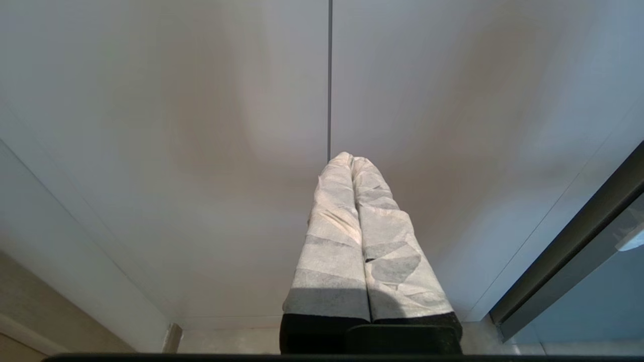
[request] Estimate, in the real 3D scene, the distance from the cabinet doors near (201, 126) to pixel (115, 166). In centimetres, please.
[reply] Looks like 17.8 centimetres.
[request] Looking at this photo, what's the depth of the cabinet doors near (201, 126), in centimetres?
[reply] 48.7 centimetres.
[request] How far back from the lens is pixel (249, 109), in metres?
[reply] I'd say 0.470 metres.
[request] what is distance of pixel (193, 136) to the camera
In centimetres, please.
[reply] Depth: 50.0 centimetres.
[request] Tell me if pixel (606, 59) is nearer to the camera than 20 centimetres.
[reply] no
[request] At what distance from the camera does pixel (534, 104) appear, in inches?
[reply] About 19.0 inches from the camera.
